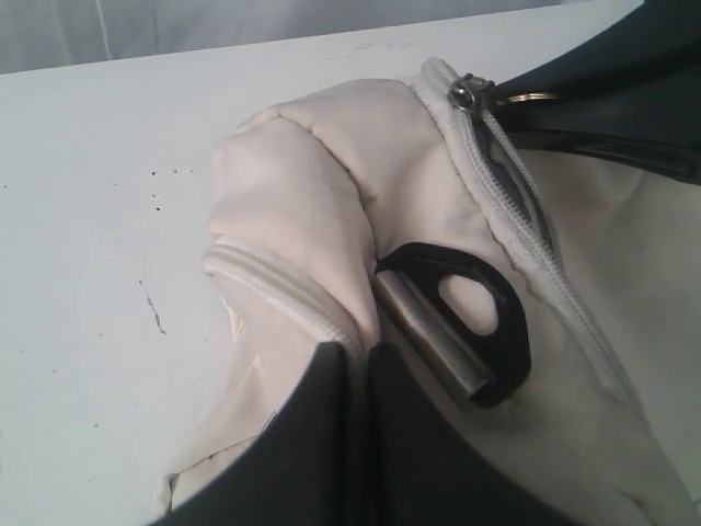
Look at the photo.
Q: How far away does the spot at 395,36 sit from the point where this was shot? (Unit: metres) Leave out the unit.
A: 0.563
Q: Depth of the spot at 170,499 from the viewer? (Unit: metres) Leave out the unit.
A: 0.262
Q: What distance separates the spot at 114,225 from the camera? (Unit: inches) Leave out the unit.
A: 13.9
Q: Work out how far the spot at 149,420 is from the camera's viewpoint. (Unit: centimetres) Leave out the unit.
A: 28.2
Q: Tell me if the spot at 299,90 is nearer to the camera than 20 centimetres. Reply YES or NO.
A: NO.
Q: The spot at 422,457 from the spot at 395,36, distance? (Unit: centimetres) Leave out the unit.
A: 54.6
